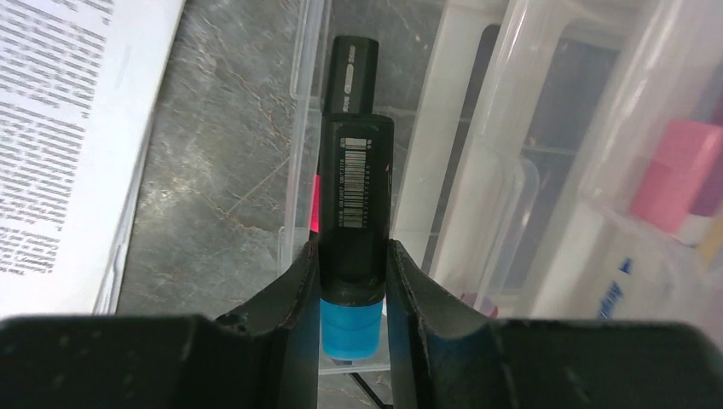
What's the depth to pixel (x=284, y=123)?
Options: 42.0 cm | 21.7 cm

21.7 cm

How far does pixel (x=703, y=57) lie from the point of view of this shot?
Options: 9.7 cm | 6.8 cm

9.7 cm

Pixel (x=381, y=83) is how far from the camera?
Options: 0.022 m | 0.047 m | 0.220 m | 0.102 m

0.220 m

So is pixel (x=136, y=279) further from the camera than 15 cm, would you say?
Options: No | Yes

Yes

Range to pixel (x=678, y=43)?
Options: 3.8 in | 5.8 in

3.8 in

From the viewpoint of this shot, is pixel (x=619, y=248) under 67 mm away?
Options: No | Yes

No

